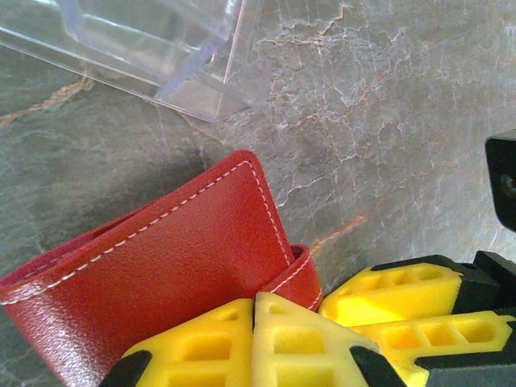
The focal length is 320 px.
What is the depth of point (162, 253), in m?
0.079
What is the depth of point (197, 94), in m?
0.100
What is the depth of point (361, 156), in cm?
15.5
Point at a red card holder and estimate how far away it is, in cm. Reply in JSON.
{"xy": [206, 246], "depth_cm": 8.7}
